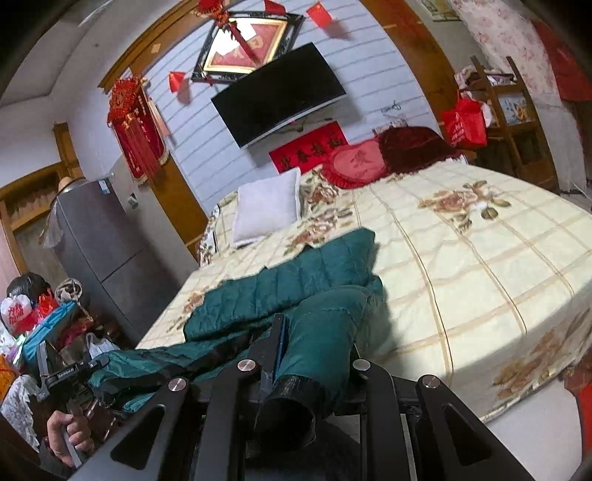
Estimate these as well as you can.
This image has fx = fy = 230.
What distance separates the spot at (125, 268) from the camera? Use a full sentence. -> From where the picture was taken, the spot at (125, 268) is about 50.8 inches away.
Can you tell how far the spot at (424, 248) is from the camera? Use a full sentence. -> The spot at (424, 248) lies at roughly 15.7 inches from the camera.
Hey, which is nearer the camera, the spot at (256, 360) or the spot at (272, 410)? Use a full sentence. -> Between the spot at (272, 410) and the spot at (256, 360), the nearer to the camera turns out to be the spot at (272, 410).
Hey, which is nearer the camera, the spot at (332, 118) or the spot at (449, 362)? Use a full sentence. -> For the spot at (332, 118) versus the spot at (449, 362), closer to the camera is the spot at (449, 362).
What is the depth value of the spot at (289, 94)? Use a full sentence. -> The spot at (289, 94) is at a depth of 42.1 inches.
